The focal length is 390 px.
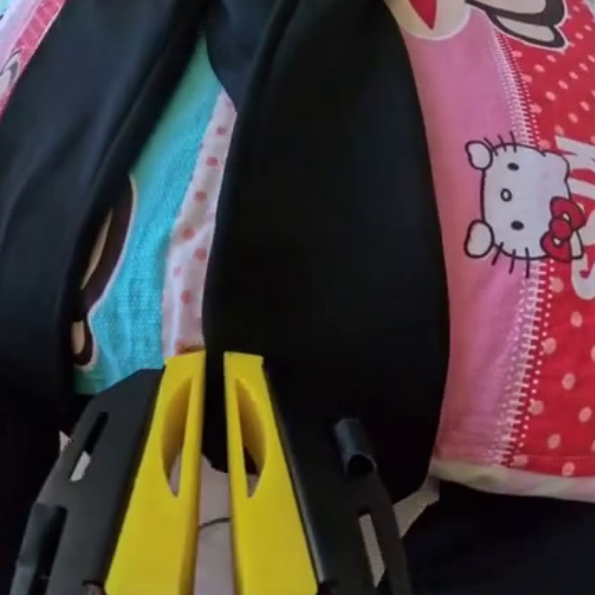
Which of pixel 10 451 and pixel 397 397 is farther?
pixel 10 451

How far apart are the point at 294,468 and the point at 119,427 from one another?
0.137ft

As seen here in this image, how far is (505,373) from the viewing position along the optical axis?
0.168 metres

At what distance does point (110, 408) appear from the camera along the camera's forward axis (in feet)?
0.282

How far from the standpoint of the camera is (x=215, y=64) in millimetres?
274

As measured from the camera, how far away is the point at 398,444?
171 mm

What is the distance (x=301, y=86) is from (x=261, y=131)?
0.039 m

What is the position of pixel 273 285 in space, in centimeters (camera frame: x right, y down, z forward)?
(-1.0, -0.6, 17.8)

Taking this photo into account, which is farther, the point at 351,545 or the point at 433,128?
the point at 433,128

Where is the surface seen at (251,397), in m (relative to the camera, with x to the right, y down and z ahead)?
(-0.012, 0.026, 0.099)

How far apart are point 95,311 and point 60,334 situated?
1.26 inches

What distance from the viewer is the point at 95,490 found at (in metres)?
0.063

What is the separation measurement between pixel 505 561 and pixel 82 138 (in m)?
0.411

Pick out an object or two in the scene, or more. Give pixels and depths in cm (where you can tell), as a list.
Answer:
- black pants [316, 217]: 18.6 cm
- cartoon-print bed cover [594, 272]

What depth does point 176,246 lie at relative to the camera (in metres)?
0.218

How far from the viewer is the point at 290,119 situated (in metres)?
0.199

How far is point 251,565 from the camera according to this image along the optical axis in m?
0.057
